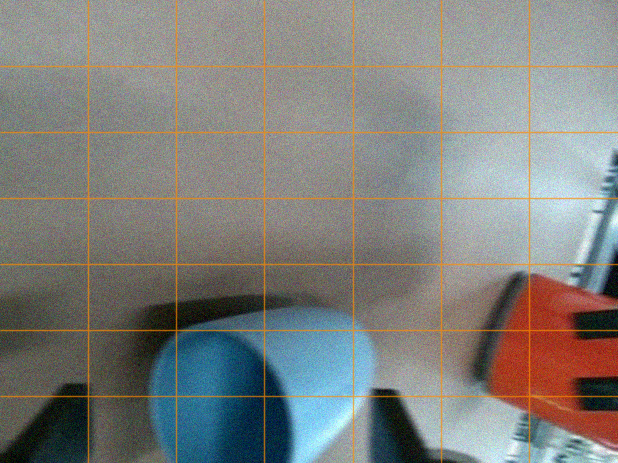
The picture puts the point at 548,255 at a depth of 801 millimeters.
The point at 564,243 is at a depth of 878 millimeters.
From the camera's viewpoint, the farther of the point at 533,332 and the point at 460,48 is the point at 533,332.
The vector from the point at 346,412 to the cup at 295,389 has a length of 51 millimeters.
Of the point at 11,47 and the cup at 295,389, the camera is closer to the point at 11,47.
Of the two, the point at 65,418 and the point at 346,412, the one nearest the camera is the point at 65,418.
